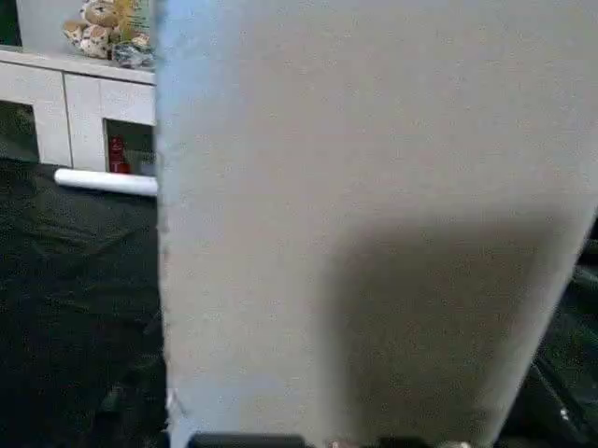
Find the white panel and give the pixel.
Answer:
(374, 215)

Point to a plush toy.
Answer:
[98,32]

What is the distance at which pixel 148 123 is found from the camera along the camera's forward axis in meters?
0.59

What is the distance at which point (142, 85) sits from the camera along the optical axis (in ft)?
1.88

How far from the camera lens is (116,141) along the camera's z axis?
619mm

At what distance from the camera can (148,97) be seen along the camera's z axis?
1.898 ft
